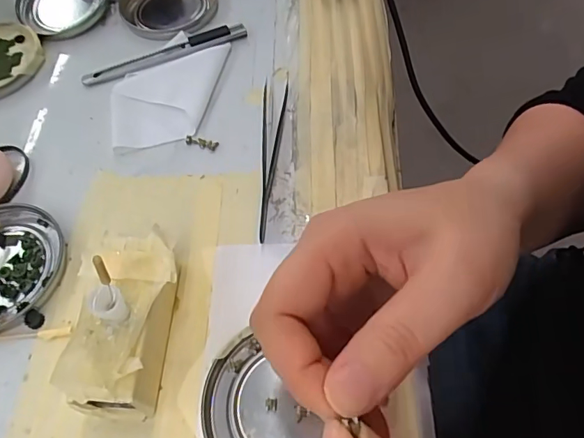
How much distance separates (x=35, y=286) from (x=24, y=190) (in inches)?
2.77

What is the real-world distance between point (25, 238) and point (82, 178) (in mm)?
50

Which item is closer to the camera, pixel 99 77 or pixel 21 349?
pixel 21 349

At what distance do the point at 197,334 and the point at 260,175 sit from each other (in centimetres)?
10.4

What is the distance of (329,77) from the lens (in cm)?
32.5

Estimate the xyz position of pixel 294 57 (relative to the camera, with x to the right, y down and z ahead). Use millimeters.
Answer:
(2, -121, 347)

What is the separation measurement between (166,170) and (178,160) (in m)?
0.010

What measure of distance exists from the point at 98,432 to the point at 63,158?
17.6 centimetres

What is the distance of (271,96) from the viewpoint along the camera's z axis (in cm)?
32.4

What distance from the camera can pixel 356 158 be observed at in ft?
0.968

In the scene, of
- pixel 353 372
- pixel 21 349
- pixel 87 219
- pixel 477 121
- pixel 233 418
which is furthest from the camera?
pixel 477 121

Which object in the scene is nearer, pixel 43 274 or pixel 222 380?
pixel 222 380

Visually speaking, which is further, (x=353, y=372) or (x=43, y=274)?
(x=43, y=274)

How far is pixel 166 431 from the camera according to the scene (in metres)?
0.224

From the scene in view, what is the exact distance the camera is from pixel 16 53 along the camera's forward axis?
0.367 meters

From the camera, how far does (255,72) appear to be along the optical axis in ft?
1.122

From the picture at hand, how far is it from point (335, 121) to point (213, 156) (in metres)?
0.083

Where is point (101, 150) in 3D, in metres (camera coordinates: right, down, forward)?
(-0.127, -0.046, 0.311)

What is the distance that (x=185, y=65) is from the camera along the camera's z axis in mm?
340

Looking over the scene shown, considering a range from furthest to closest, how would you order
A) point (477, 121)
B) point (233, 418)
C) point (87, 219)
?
1. point (477, 121)
2. point (87, 219)
3. point (233, 418)

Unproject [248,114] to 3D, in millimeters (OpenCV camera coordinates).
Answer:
(-30, -72, 317)

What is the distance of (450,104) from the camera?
1367 millimetres

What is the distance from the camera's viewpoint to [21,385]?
0.786 ft
